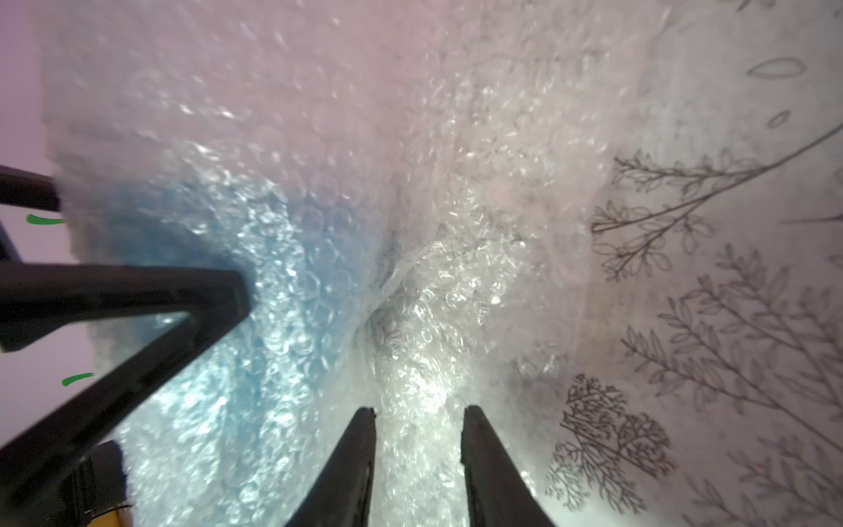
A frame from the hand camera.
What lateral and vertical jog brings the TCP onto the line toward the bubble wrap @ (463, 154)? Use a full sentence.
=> Depth aside, aligning with the bubble wrap needs a move of 1.8 cm right and 7.0 cm up.
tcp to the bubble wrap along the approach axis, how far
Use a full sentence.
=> Along where the gripper points, the separation between its tips and the bubble wrap is 6.3 cm.
